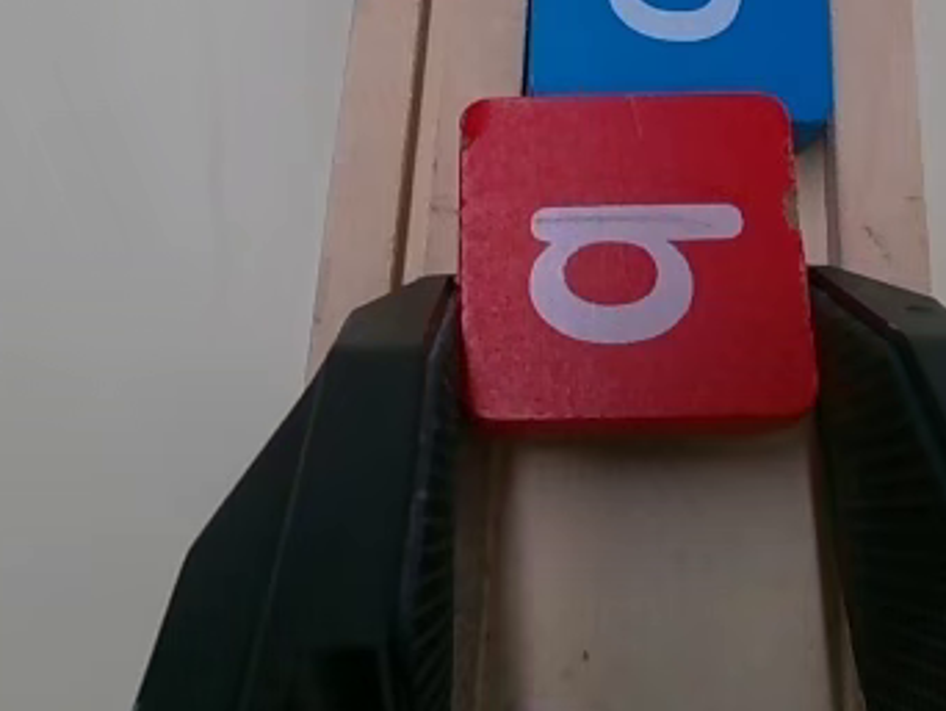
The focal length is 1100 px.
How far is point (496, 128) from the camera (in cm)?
9.9
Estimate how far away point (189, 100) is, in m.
0.127
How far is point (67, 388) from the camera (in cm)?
11.4
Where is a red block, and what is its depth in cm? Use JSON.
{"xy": [634, 302], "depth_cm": 9.1}
